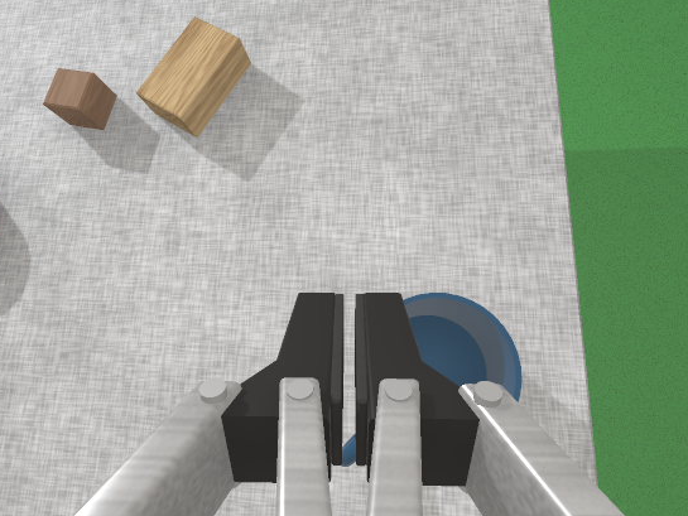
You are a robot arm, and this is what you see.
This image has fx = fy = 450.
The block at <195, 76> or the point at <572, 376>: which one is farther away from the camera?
The block at <195, 76>.
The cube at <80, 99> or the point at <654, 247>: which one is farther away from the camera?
The point at <654, 247>.
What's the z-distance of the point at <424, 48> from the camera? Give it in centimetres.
That's 38.0 cm.
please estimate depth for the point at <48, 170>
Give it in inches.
Roughly 15.5 in from the viewpoint.
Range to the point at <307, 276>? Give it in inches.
Somewhere near 13.5 in.
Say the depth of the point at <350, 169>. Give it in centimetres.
Around 36.0 cm.
